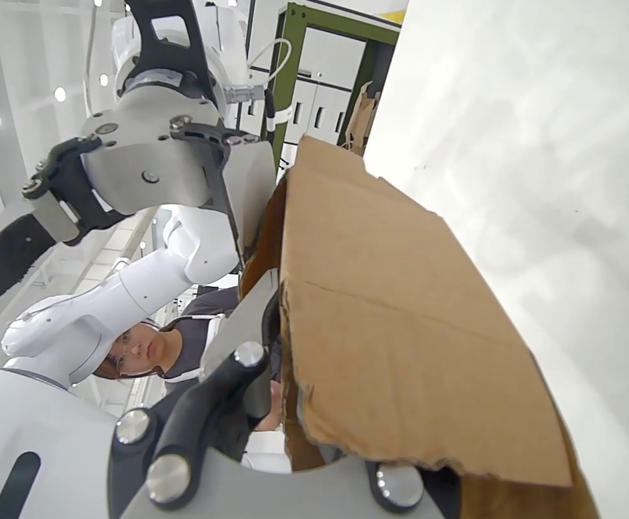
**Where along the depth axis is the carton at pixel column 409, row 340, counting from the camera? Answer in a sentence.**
Judging by eye, the carton at pixel column 409, row 340 is 7.8cm from the camera.

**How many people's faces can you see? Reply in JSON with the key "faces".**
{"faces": 1}

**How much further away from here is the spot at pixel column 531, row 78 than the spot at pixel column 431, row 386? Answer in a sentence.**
Depth-wise, the spot at pixel column 531, row 78 exceeds the spot at pixel column 431, row 386 by 20.3cm.

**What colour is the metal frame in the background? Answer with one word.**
Green

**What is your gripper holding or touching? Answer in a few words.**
A piece of brown cardboard

